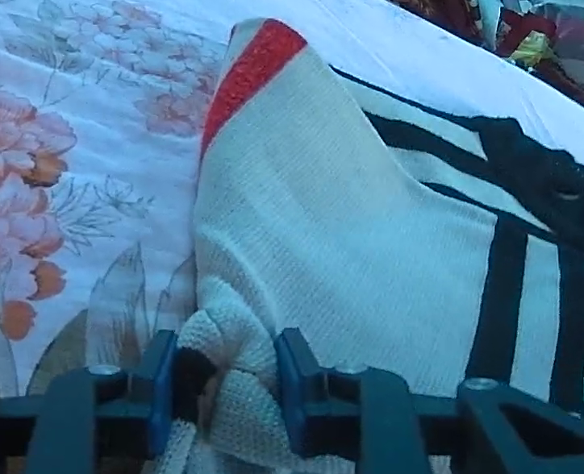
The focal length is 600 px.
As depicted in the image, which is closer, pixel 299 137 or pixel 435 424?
pixel 435 424

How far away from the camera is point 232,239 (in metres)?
0.19

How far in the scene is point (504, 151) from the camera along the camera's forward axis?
0.35m

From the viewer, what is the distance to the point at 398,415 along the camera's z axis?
0.297ft

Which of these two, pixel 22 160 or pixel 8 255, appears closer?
pixel 8 255

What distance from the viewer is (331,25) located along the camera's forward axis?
0.39 m

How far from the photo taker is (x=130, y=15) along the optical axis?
29.1cm

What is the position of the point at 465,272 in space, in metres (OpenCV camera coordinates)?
(0.071, 0.015, 0.239)

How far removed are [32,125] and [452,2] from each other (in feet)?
3.86

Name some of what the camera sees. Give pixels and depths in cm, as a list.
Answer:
- small cream knit sweater (367,219): 23.1 cm
- striped pillow (569,10): 129.6 cm

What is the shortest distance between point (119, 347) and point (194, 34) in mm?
198

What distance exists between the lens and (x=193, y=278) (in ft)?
0.64

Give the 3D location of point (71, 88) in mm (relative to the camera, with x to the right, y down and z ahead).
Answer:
(-91, -62, 233)

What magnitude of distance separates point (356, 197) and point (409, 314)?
0.05 meters

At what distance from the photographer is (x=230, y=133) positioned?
8.62 inches

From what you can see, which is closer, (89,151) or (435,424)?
(435,424)

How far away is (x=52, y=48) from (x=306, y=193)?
0.440 feet

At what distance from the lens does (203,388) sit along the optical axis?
0.14 metres
